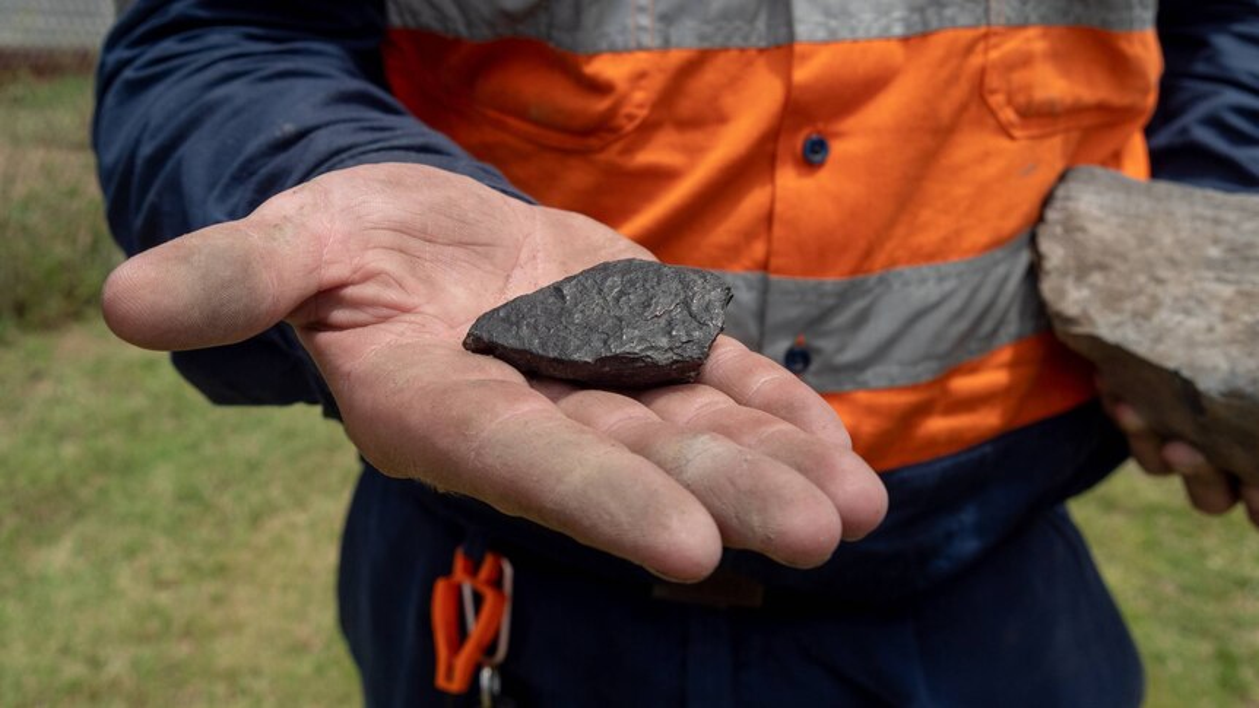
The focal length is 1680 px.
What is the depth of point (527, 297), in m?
0.712
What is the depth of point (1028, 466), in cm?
78.1
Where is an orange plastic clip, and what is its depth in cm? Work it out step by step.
Pixel: (473, 616)
Edge pixels: (452, 692), (487, 552)
Span in pixels = sqrt((487 - 452)^2 + (692 - 552)^2) = 144 px
Physical span ≈ 6.5 cm
Depth = focal length * physical span / span in pixels = 1680 * 6.5 / 144 = 75.8 cm
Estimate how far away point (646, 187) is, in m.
0.736
